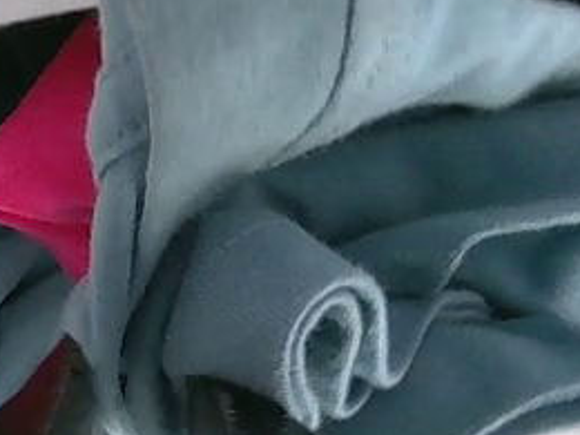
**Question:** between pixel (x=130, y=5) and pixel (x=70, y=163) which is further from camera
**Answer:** pixel (x=70, y=163)

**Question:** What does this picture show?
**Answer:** It shows a close view of rumpled cloth, mostly in shades of blue-grey, with a patch of vivid pink at the left.

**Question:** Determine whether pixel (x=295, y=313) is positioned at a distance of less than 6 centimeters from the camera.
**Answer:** no

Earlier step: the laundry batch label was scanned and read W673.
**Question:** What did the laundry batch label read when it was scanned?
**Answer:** The laundry batch label read W673.

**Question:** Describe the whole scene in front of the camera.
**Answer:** The view is a close-up of crumpled fabric. A pale blue-grey cloth with a seam lies above a darker blue-grey cloth, which has a ribbed part curled into folds with fuzzy, lighter edges. A bright pink piece shows on the left, with dark areas in the corners on that side.

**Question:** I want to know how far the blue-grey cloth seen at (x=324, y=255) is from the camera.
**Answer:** roughly 11.6 centimeters

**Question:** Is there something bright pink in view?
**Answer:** Yes, there is.

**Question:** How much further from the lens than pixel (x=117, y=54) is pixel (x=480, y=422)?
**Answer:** roughly 3.0 centimeters

